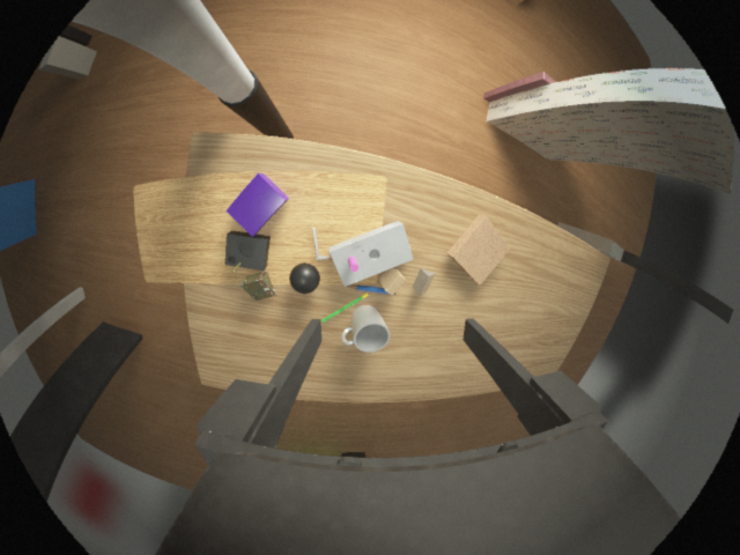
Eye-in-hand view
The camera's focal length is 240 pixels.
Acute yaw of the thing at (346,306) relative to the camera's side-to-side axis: 30 deg
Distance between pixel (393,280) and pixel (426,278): 0.086 meters
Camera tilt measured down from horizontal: 65 deg
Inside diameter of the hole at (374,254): 0.024 meters
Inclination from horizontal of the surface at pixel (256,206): 0 deg
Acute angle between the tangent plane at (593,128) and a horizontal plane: 90 deg
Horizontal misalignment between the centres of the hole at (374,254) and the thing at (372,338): 0.174 meters
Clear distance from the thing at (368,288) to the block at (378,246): 0.010 meters
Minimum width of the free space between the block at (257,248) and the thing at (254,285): 0.011 meters
